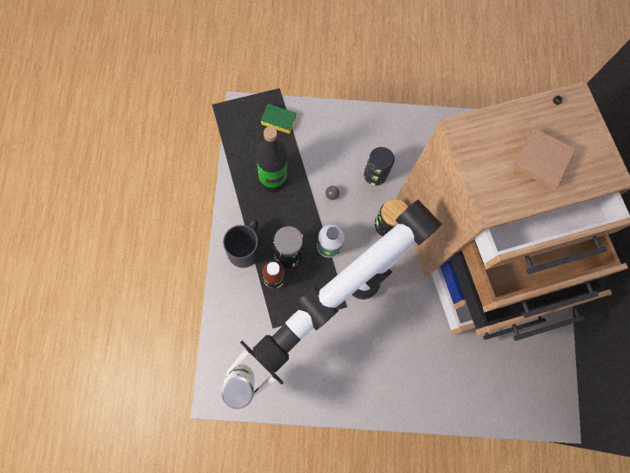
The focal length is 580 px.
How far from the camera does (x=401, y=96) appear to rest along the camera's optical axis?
2.520m

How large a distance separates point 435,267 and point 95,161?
5.168 ft

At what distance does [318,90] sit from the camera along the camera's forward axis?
2508mm

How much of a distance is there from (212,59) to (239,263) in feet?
4.485

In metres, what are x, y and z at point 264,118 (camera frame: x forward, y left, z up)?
(1.614, 0.143, 0.329)

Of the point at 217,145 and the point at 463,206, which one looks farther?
the point at 217,145

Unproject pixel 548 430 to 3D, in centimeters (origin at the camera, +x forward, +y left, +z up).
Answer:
(146.2, -58.4, -48.5)

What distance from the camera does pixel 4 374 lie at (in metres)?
2.138

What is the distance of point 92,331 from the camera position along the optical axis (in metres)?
2.195

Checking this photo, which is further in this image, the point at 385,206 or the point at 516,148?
the point at 385,206

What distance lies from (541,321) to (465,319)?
0.606 ft

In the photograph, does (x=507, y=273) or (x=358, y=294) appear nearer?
(x=507, y=273)

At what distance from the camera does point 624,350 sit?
1.298m

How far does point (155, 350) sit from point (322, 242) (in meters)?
1.049

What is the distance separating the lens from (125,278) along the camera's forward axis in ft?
7.394

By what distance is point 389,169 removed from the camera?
1.506m

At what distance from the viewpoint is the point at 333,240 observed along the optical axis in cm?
144.1

